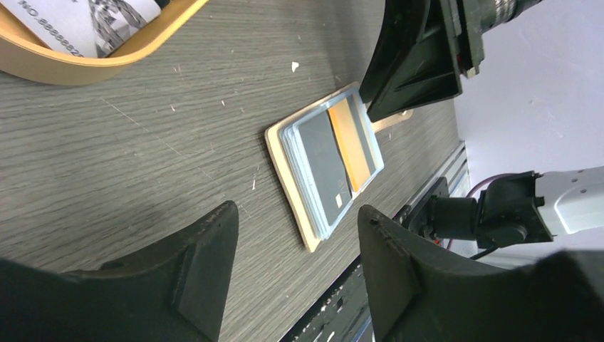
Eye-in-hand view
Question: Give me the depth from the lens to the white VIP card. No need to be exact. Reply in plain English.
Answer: I'd say 127 mm.

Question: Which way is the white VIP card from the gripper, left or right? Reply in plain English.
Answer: left

